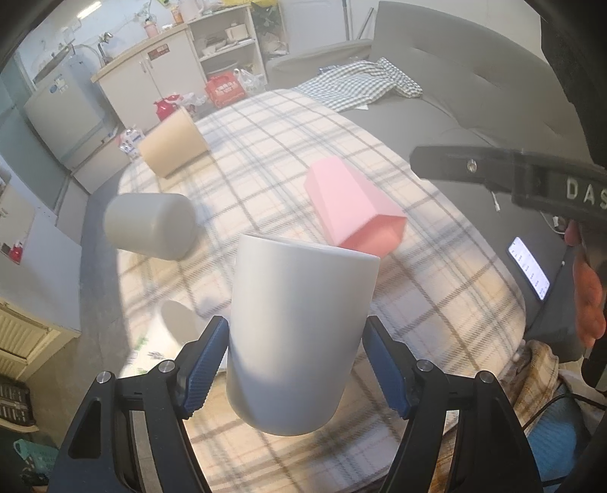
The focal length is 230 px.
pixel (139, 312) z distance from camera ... 213 millimeters.
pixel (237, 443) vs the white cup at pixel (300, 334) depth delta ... 61 millimeters.
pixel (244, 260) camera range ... 96 millimeters.
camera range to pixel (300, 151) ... 290 millimeters.
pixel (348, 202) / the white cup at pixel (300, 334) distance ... 115 millimeters.
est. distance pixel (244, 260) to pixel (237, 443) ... 166 millimeters.
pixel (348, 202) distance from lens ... 169 millimeters.
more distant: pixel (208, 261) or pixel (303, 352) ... Pixel (208, 261).
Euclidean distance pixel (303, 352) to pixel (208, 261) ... 173 millimeters.
